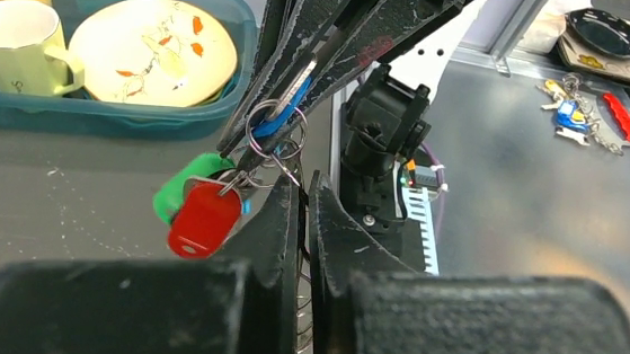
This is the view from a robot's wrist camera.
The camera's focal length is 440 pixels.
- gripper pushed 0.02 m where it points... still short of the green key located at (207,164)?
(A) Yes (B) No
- B
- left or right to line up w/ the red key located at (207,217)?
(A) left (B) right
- A
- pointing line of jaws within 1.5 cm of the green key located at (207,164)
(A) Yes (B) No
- B
